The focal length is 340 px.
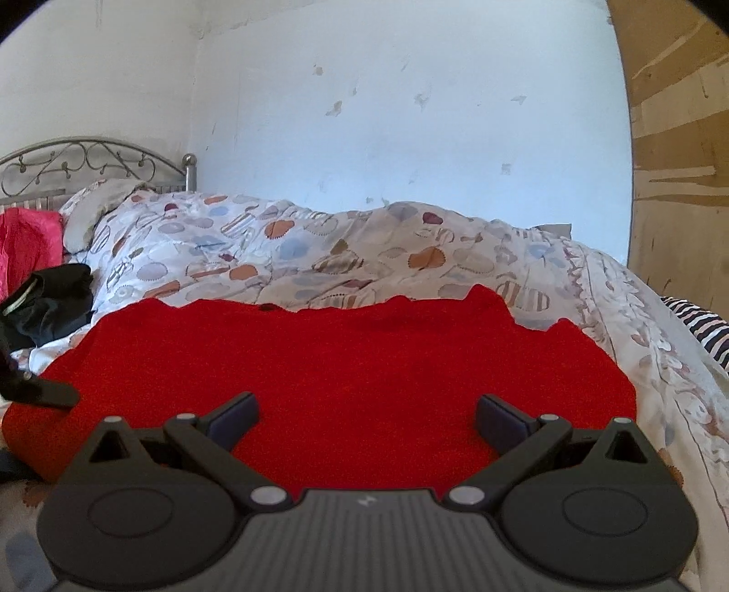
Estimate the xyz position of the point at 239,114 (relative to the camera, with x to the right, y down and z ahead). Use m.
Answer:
(-0.701, -1.096, 1.506)

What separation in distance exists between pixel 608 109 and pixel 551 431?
1.636m

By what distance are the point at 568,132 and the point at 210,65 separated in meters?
1.977

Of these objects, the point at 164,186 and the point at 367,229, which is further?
the point at 164,186

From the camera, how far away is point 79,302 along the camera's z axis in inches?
18.18

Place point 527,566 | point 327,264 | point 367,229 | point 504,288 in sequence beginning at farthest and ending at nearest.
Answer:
point 367,229
point 327,264
point 504,288
point 527,566

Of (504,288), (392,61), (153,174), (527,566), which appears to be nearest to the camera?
(527,566)

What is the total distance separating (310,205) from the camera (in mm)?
1547

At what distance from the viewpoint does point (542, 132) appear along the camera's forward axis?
112.8cm

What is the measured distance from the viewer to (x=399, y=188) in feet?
4.596

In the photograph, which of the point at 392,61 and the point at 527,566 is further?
the point at 392,61

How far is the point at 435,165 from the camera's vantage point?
1322mm

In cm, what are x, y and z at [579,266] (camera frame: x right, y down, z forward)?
(36.1, -8.5, 49.1)

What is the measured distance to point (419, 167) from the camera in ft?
4.415

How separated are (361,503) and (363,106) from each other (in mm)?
1611

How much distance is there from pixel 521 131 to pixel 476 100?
0.771 ft

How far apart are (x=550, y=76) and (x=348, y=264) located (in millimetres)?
1352

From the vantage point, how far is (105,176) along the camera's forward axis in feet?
3.662

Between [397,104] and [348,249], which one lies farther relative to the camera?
[397,104]

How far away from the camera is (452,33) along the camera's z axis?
3.586 feet

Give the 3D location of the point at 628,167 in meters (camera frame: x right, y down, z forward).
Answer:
(1.129, -0.646, 1.033)

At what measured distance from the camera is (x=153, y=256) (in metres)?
0.517

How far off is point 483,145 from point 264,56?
4.129 ft
